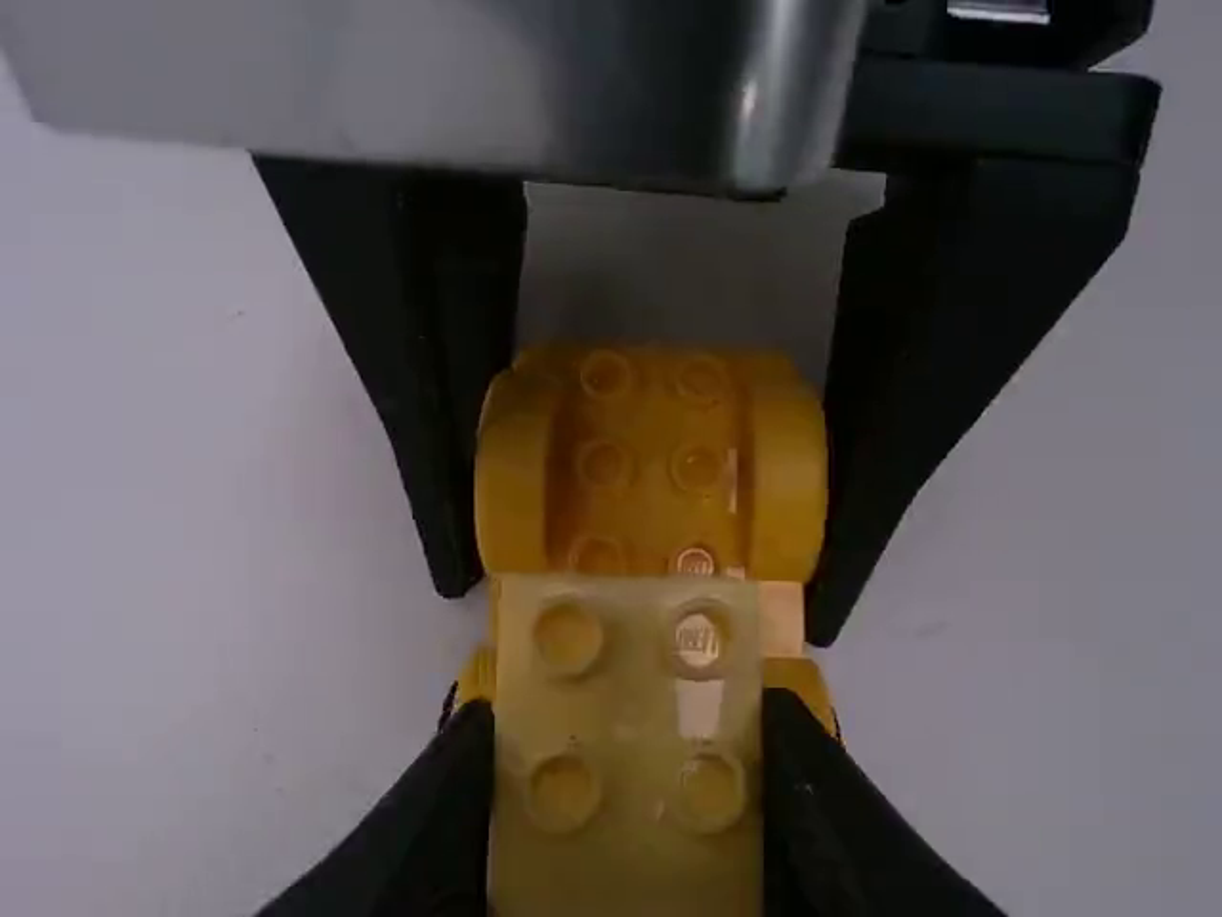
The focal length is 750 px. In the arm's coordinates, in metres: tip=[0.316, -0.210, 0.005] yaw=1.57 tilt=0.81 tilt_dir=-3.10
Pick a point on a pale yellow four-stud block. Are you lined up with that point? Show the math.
Pale yellow four-stud block: at (627, 698)
Spot straight below the gripper: (631, 736)
Gap right in the picture ≈ 0.000 m
Gap up in the picture ≈ 0.004 m
Picture right, in the arm's axes = (cos(yaw), sin(yaw)) = (cos(1.57), sin(1.57)) = (0.001, 1.000)
Picture up, in the arm's axes = (-sin(yaw), cos(yaw)) = (-1.000, 0.001)
Move = gap right × picture right + gap up × picture up = 0.000 × (0.001, 1.000) + 0.004 × (-1.000, 0.001) = (-0.004, 0.000) m
Goal = tip + move = (0.316, -0.210) + (-0.004, 0.000) = (0.312, -0.210) m
Distance to move = √((-0.004)² + 0.000²) = 0.004 m
Lined up (within 0.02 m)? 0.004 < 0.02, so yes
